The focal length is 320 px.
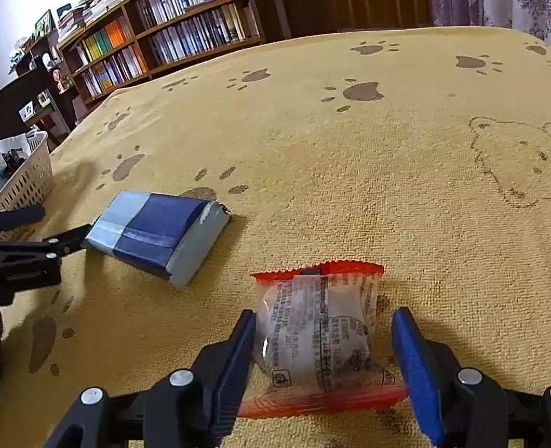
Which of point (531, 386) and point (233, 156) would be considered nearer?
point (531, 386)

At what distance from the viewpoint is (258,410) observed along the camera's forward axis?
101mm

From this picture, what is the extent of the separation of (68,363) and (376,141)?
25.4cm

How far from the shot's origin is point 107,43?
1.724m

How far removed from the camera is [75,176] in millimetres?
345

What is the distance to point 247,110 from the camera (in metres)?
0.304

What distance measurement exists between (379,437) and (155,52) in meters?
2.123

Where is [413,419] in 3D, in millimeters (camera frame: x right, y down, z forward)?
(47, 71, 92)

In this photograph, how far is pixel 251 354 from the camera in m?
0.100

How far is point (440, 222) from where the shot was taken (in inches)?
5.75

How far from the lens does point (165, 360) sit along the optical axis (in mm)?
142

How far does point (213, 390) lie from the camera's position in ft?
0.240

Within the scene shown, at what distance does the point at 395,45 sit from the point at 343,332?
1.277 ft

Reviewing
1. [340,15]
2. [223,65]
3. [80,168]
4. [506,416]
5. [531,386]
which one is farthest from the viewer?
[340,15]

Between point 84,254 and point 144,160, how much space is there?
0.385 feet

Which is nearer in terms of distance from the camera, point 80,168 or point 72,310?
point 72,310

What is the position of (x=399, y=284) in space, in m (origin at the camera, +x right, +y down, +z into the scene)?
(0.054, 0.027, 0.132)

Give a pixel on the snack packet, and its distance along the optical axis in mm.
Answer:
(318, 333), 97 mm
